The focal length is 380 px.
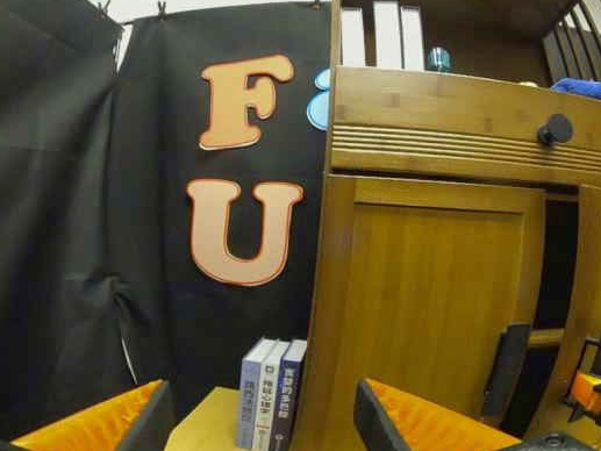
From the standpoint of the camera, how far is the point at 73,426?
0.294 feet

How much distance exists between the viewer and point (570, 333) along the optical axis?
0.380m

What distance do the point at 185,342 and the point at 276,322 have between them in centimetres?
30.4

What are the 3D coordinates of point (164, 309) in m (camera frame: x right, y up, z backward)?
(-0.411, -0.300, -1.060)

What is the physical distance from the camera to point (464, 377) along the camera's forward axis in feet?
1.330

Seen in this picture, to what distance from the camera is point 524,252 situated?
0.400m

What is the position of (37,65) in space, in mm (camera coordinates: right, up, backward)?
(-664, 457, -690)

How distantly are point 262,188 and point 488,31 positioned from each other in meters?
0.795

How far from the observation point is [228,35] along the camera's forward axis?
1.023 meters

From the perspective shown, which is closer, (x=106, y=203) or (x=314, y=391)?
(x=314, y=391)

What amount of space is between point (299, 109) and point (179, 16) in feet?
2.078

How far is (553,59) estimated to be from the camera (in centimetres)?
71.5

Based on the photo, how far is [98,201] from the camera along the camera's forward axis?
941mm

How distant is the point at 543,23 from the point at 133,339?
60.63 inches

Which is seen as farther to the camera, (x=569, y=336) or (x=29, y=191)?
(x=29, y=191)

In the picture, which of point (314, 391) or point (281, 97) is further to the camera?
point (281, 97)

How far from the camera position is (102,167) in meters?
0.964

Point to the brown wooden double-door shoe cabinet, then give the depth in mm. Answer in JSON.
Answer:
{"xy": [456, 267], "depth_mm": 408}
